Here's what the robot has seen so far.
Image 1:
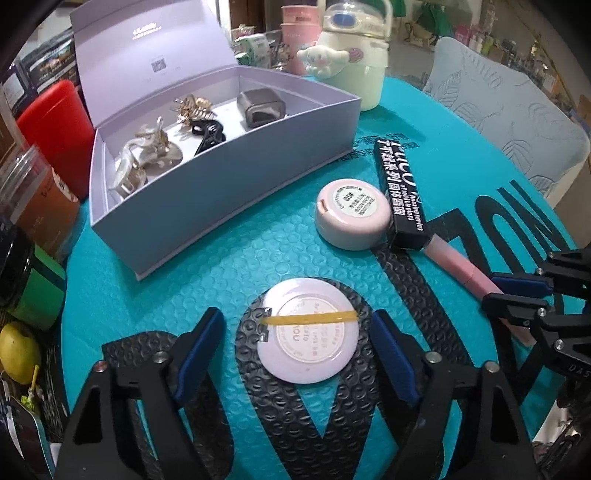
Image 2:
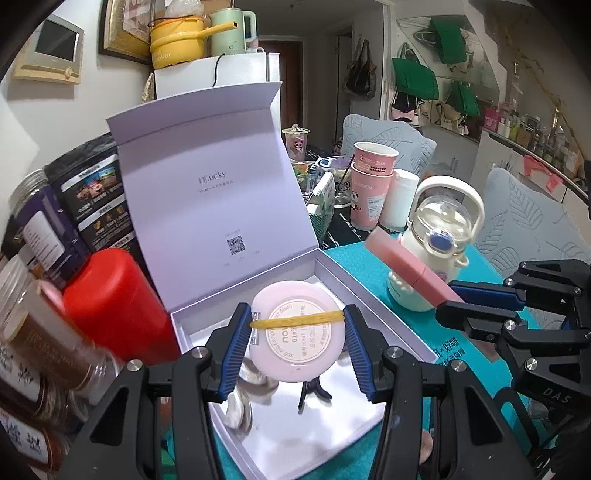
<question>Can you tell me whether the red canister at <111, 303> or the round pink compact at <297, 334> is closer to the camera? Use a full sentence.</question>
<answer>When the red canister at <111, 303> and the round pink compact at <297, 334> are compared by distance to the camera, the closer is the round pink compact.</answer>
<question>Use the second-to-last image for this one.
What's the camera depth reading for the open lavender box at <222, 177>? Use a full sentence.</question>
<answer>The open lavender box at <222, 177> is at a depth of 12.8 cm.</answer>
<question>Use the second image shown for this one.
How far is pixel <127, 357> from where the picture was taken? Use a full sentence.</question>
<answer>Along the camera's viewing axis, pixel <127, 357> is 16.2 cm out.</answer>
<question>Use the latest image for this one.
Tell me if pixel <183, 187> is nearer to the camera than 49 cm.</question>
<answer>yes</answer>
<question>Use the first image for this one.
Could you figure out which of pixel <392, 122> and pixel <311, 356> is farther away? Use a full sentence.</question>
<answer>In terms of distance to the camera, between pixel <392, 122> and pixel <311, 356> the larger belongs to pixel <392, 122>.</answer>
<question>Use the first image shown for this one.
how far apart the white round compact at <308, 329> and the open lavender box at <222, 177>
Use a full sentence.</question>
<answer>The actual distance between the white round compact at <308, 329> and the open lavender box at <222, 177> is close to 10.0 cm.</answer>
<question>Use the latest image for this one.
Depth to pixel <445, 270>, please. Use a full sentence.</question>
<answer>Along the camera's viewing axis, pixel <445, 270> is 22.7 cm out.</answer>
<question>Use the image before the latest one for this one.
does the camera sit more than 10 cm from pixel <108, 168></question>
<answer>yes</answer>
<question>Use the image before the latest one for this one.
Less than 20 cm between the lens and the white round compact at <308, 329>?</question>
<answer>yes</answer>
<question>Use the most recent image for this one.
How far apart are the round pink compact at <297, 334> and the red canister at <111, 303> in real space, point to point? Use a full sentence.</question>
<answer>The round pink compact at <297, 334> and the red canister at <111, 303> sit about 16.4 cm from each other.</answer>
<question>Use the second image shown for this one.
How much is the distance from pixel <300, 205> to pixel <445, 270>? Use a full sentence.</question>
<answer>Going straight from pixel <300, 205> to pixel <445, 270> covers 20.9 cm.</answer>
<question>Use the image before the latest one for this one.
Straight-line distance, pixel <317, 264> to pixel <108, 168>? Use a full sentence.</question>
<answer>The estimated distance from pixel <108, 168> to pixel <317, 264> is 23.3 cm.</answer>
